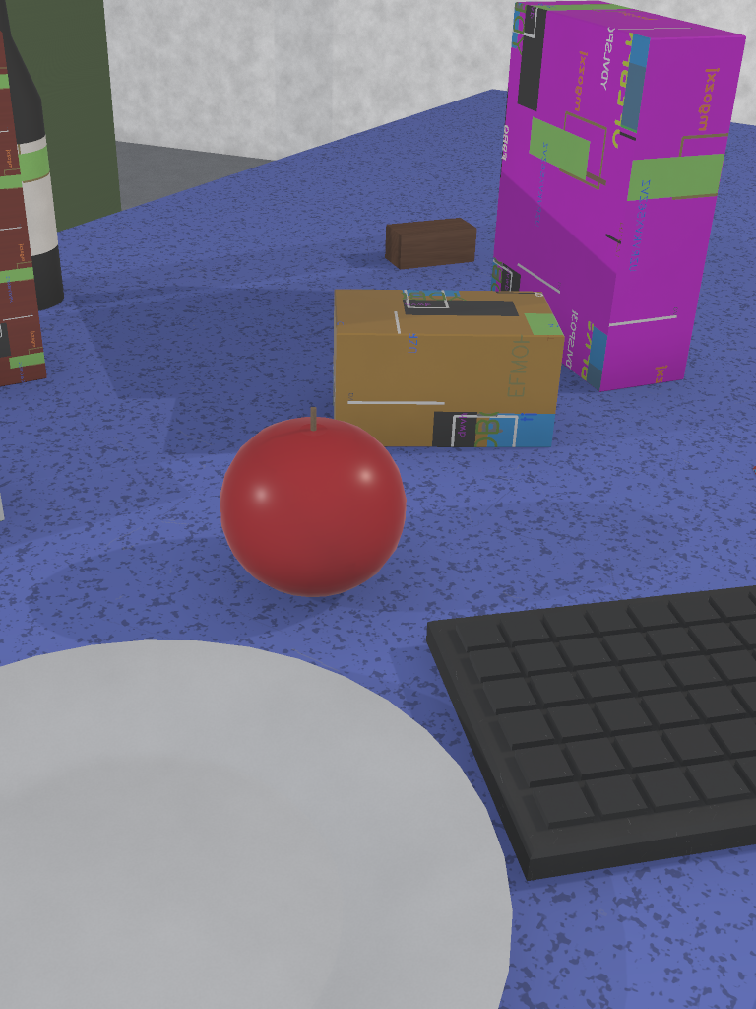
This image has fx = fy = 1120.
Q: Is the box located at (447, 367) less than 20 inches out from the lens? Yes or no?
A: No.
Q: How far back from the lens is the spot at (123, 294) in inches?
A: 32.6 inches.
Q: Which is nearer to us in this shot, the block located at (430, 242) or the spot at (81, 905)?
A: The spot at (81, 905).
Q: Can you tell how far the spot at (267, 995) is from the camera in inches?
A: 12.8 inches.
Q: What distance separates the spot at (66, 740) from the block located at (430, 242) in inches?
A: 23.1 inches.
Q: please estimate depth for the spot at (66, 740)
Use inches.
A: 16.1 inches.
